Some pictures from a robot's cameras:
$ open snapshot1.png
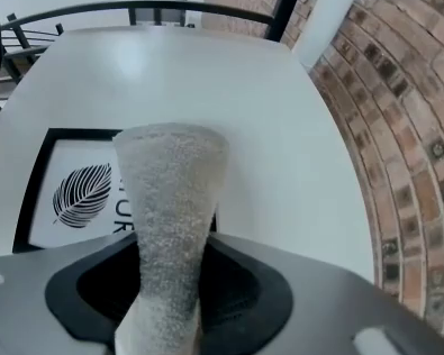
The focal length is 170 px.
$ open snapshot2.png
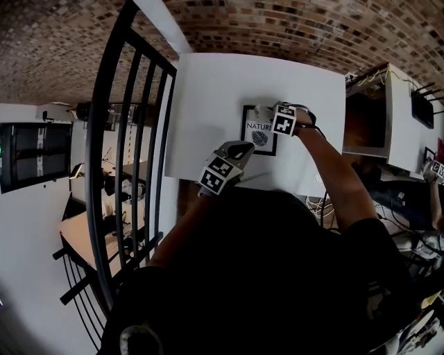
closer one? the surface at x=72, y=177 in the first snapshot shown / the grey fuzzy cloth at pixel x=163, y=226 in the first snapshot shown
grey fuzzy cloth at pixel x=163, y=226 in the first snapshot shown
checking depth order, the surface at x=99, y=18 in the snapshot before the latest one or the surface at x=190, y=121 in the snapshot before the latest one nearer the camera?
surface at x=190, y=121 in the snapshot before the latest one
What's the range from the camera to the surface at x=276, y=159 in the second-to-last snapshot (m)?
0.225
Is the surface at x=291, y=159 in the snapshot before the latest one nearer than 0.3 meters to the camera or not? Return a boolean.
true
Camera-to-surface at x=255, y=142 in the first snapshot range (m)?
0.225
